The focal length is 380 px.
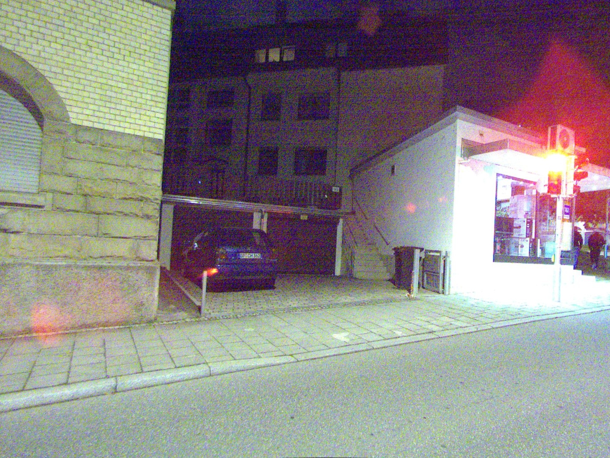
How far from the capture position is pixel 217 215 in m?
12.6

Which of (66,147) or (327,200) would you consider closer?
(66,147)

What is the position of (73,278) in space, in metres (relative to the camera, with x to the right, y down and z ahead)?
(-3.11, 0.63, 5.26)

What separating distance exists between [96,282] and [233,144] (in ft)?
48.7

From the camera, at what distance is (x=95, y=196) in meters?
5.45

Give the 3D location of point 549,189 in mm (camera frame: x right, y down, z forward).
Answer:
(5494, -858, 8108)

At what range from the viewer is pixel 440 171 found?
9.24 metres

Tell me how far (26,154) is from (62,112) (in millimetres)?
716

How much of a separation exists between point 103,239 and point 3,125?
1833 millimetres

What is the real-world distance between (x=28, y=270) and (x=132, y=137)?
2.14 meters

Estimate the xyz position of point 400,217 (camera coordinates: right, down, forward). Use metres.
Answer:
(2.97, -0.33, 11.46)

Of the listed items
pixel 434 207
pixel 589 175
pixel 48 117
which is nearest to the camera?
pixel 48 117

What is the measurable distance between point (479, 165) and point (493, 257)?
92.5 inches

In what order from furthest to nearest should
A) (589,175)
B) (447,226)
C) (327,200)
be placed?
(327,200), (589,175), (447,226)

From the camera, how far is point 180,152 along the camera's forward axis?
74.7 ft

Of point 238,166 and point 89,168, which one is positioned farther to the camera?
point 238,166

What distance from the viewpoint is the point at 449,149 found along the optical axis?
8879 mm

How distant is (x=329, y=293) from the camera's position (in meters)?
8.19

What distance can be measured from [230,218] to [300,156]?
845 centimetres

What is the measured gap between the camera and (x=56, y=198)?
17.1 feet

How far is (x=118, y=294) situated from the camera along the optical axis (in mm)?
5506

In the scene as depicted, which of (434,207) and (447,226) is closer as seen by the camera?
(447,226)

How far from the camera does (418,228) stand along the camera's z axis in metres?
10.2
